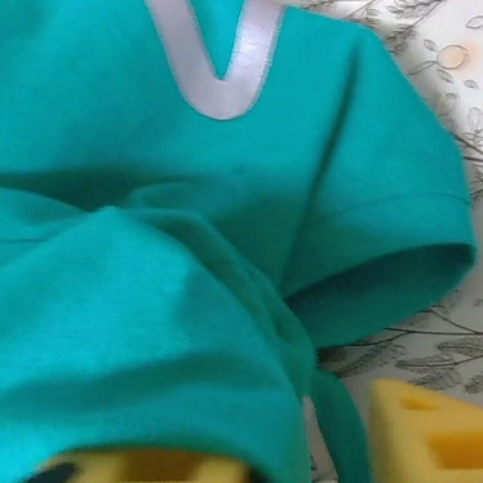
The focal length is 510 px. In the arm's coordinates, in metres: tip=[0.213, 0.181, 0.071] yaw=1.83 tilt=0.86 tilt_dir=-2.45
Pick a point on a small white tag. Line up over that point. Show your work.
Small white tag: at (320, 461)
Spot straight below the gripper: (318, 403)
Error right in the image: about -0.018 m
Error up in the image: about -0.016 m
Image right, in the arm's axes = (cos(yaw), sin(yaw)) = (cos(1.83), sin(1.83)) = (-0.256, 0.967)
Image up, in the arm's axes = (-sin(yaw), cos(yaw)) = (-0.967, -0.256)
Move = error right * image right + error up * image up = -0.018 * (-0.256, 0.967) + (-0.016) * (-0.967, -0.256) = (0.020, -0.013) m
Target = tip + move = (0.213, 0.181) + (0.020, -0.013) = (0.233, 0.168) m
Distance to move = sqrt(0.020^2 + (-0.013)^2) = 0.024 m
Already lined up (within 0.02 m)? 0.024 >= 0.02, so no
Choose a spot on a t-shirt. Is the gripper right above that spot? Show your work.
T-shirt: at (89, 160)
Spot straight below the gripper: (318, 403)
Error right in the image: about -0.063 m
Error up in the image: about 0.060 m
Image right, in the arm's axes = (cos(yaw), sin(yaw)) = (cos(1.83), sin(1.83)) = (-0.256, 0.967)
Image up, in the arm's axes = (-sin(yaw), cos(yaw)) = (-0.967, -0.256)
Move = error right * image right + error up * image up = -0.063 * (-0.256, 0.967) + 0.060 * (-0.967, -0.256) = (-0.042, -0.076) m
Target = tip + move = (0.213, 0.181) + (-0.042, -0.076) = (0.171, 0.105) m
Distance to move = sqrt((-0.042)^2 + (-0.076)^2) = 0.087 m
Lined up (within 0.02 m)? 0.087 >= 0.02, so no
